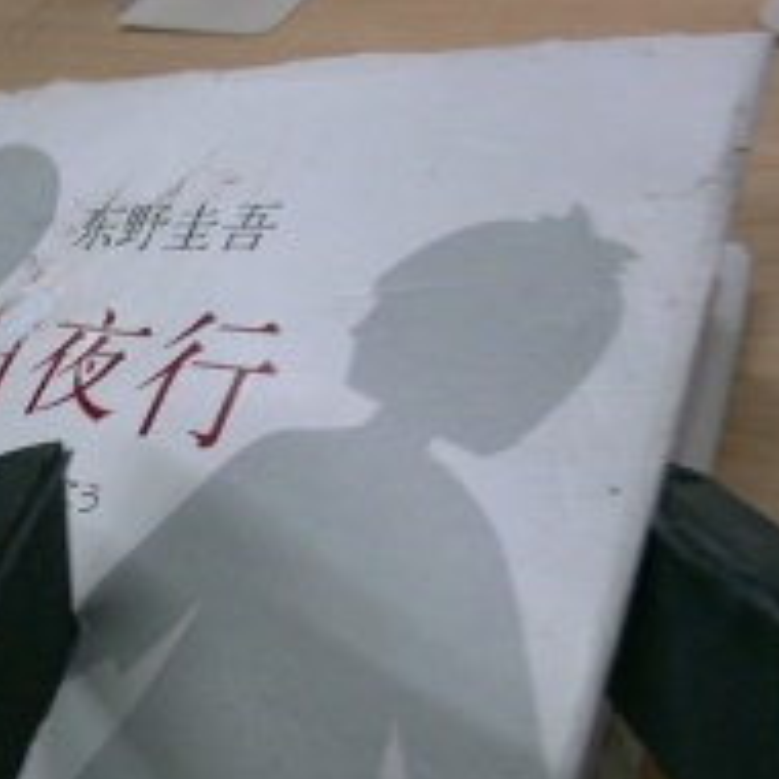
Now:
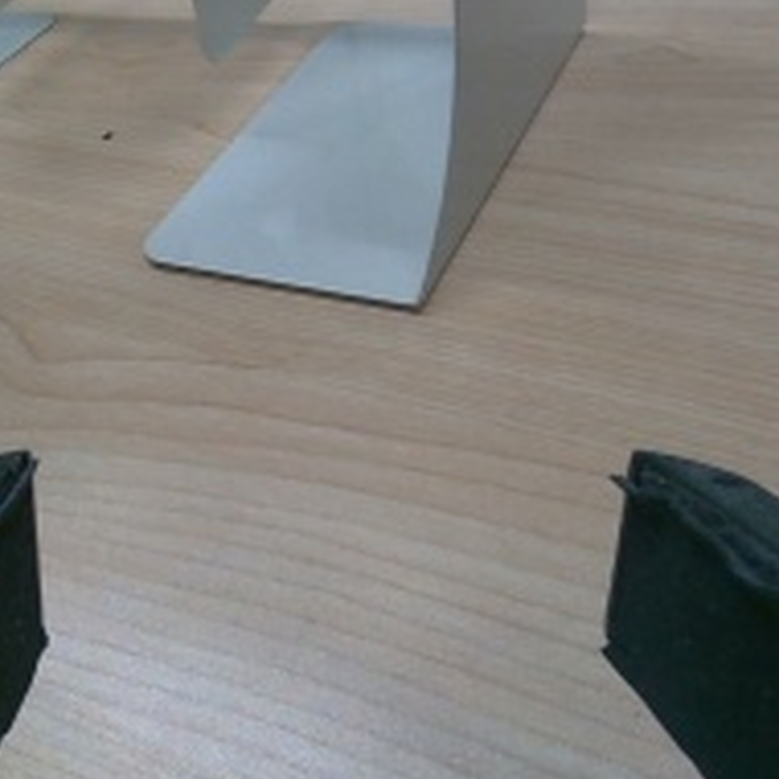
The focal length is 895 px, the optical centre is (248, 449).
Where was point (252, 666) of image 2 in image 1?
out of view
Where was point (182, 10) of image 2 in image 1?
out of view
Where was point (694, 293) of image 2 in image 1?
out of view
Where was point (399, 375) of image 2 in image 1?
out of view
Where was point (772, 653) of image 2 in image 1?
on the gripper
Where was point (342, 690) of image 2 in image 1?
out of view
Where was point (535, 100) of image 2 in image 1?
out of view
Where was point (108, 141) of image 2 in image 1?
out of view
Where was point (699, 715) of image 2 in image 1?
on the gripper
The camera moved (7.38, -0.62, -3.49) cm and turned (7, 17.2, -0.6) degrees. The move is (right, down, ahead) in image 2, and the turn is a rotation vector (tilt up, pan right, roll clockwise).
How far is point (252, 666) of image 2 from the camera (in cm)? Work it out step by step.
Match in image 1: out of view, so can't triangulate
Depth ≈ 15.8 cm
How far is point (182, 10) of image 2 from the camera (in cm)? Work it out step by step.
Match in image 1: out of view, so can't triangulate
Depth ≈ 35.1 cm
